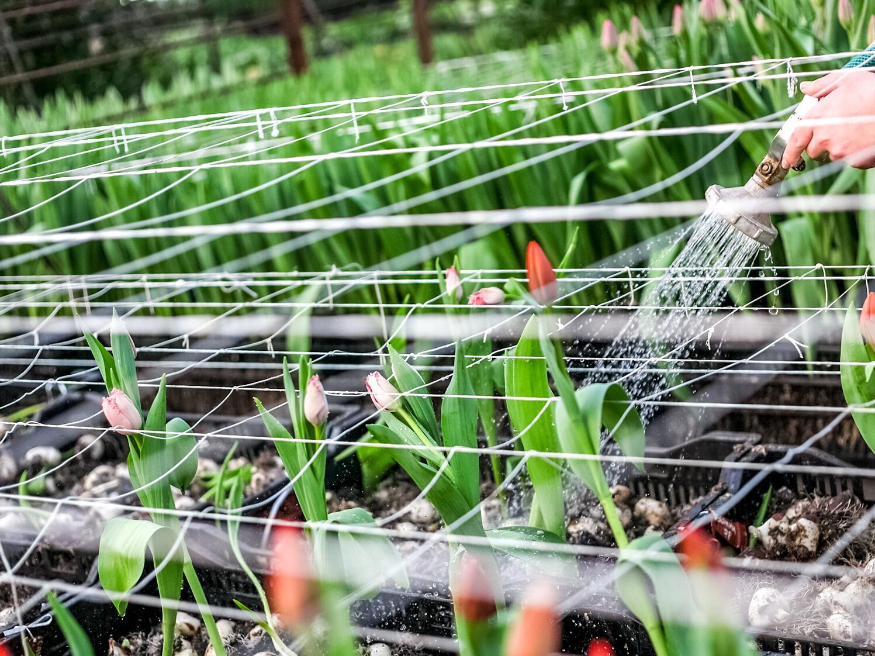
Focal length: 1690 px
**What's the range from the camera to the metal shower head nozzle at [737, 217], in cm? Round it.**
136 cm

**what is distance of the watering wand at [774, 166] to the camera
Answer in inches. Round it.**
53 in

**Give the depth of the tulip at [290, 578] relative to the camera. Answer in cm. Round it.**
95 cm

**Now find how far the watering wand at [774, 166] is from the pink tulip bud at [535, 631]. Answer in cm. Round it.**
58 cm

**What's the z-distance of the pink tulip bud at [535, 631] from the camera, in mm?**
909 mm

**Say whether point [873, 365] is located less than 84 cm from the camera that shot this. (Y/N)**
N

